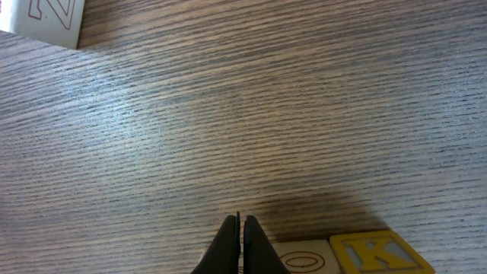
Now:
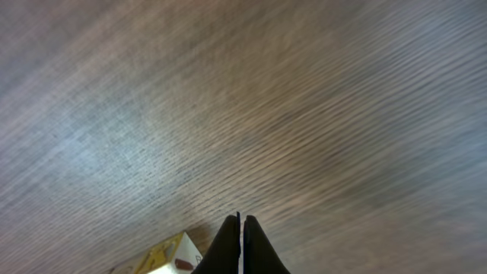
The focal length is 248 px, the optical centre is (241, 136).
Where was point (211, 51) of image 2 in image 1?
out of view
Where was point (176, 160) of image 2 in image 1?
[448, 133]
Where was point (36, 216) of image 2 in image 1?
[204, 130]
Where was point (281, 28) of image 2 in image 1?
out of view
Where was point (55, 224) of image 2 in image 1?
[225, 152]
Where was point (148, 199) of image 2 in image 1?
[378, 168]
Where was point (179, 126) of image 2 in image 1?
[482, 92]
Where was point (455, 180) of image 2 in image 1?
out of view
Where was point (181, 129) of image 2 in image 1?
[483, 96]
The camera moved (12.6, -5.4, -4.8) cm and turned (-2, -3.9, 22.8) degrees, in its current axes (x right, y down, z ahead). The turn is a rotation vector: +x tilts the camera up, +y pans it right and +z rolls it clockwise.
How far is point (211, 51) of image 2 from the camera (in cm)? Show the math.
Match in image 1: out of view, so can't triangulate
Depth by eye ≈ 13.1 cm
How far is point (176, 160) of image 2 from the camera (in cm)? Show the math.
Match in image 1: (448, 133)
Lens distortion: small
Without the rotation = (448, 133) rotated by (2, 3.9, -22.8) degrees = (459, 35)
Shift in x = 459 − 176 = 283 px
Pixels from centre = 459 − 241 = 218 px
Depth = (focal length × move right − pixels from centre × move ahead) ÷ shift = (248 × 12.6 − 218 × (-4.8)) ÷ 283 = (3124.8 − (-1046.4)) ÷ 283 = 4171.2 ÷ 283 = 14.7 cm
